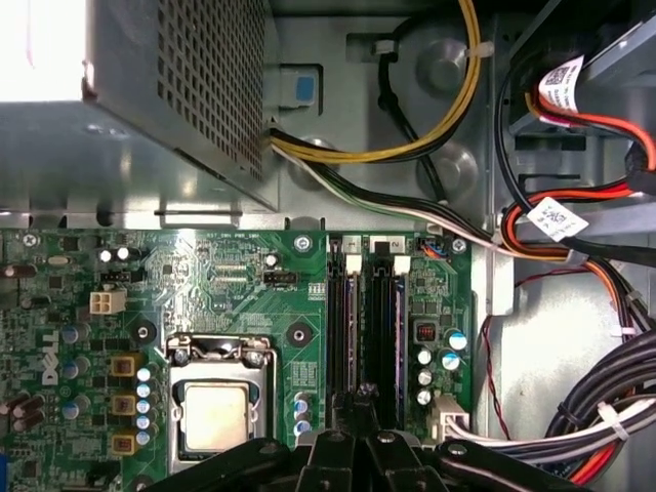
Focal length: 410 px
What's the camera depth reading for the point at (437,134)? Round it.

About 16 centimetres from the camera.

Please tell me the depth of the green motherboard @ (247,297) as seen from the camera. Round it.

It's about 19 centimetres away.

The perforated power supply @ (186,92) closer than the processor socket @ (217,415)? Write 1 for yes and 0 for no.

1

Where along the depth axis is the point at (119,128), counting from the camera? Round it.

Depth: 6 centimetres.

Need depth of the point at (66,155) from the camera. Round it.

I'd estimate 8 centimetres.

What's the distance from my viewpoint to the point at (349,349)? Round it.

I'd estimate 18 centimetres.

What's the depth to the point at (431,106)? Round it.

It's about 20 centimetres away.

